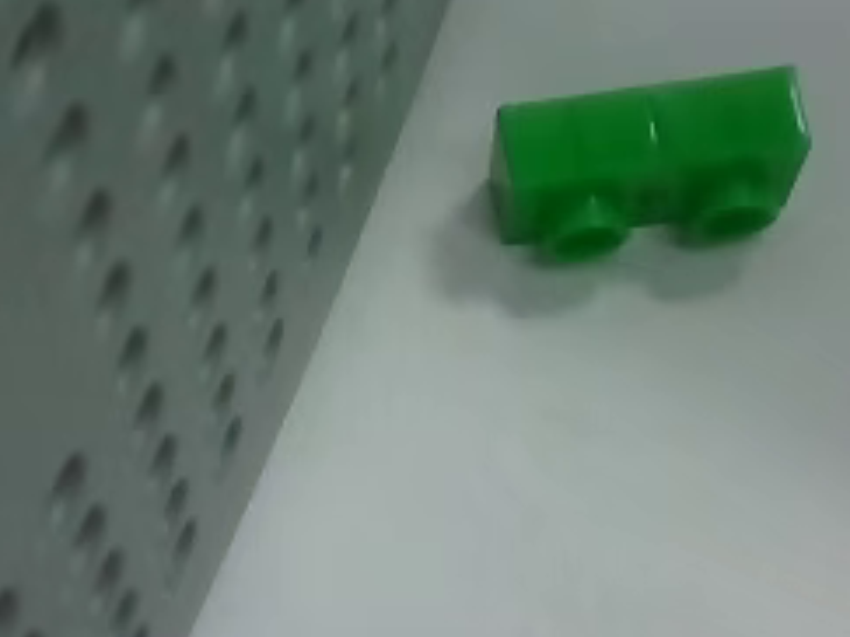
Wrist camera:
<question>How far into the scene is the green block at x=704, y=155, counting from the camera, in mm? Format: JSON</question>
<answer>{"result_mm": 221}</answer>
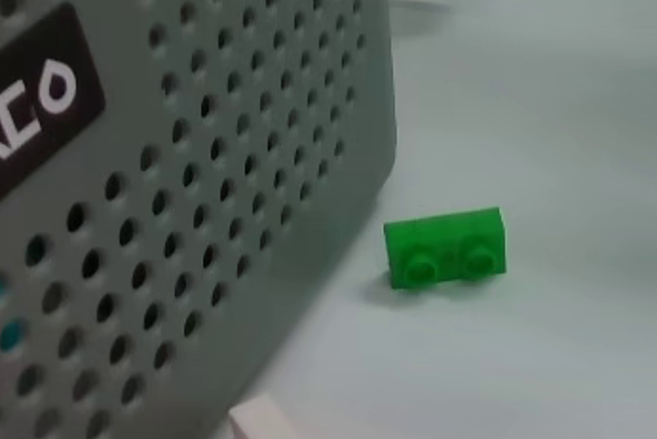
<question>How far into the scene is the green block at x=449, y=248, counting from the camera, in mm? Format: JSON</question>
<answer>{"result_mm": 304}</answer>
